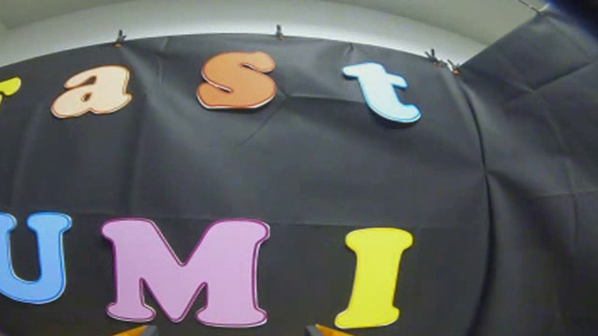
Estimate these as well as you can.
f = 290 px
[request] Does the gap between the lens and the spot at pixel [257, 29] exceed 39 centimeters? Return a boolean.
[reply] true
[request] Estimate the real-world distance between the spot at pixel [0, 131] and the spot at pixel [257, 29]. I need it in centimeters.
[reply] around 90.8 centimeters
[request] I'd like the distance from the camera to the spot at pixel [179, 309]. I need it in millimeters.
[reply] around 500 millimeters
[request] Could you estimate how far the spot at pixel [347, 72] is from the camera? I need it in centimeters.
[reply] around 74.5 centimeters
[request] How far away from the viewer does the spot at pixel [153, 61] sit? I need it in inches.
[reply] around 27.4 inches
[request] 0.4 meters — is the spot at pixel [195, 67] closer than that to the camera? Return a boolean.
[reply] false
